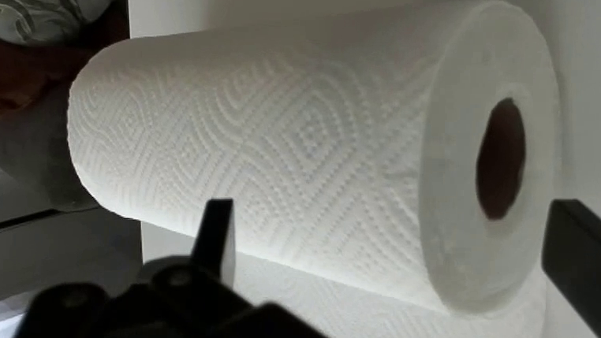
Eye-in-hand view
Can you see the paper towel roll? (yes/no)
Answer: yes
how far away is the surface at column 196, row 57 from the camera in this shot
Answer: 0.297 meters
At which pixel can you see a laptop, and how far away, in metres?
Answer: not visible
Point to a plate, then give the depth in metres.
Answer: not in frame
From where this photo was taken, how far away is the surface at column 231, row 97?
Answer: 0.260 meters
